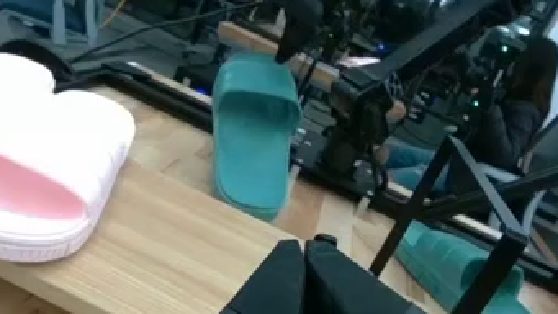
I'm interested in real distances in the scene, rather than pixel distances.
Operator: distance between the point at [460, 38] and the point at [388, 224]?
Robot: Around 0.271 metres.
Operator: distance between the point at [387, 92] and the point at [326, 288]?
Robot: Around 0.652 metres.
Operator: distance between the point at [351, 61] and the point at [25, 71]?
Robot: Around 0.446 metres.
